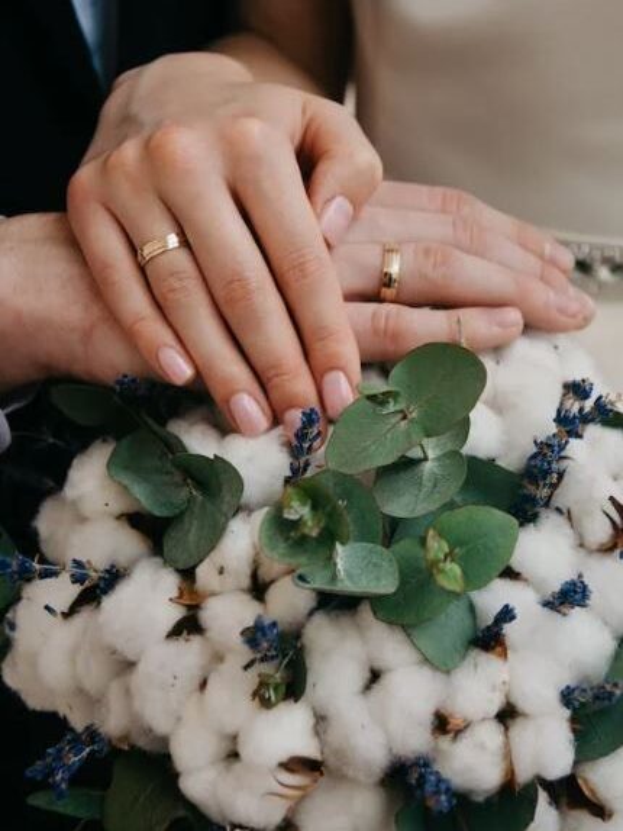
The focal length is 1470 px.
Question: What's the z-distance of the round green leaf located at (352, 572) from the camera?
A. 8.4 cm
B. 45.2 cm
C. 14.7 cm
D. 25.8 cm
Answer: B. 45.2 cm

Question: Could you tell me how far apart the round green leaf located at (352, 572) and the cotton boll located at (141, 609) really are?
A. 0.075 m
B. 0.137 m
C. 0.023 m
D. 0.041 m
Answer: A. 0.075 m

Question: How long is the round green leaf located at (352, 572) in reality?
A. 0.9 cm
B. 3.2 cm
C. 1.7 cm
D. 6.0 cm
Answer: B. 3.2 cm

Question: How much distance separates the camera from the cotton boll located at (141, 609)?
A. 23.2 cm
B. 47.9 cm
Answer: B. 47.9 cm

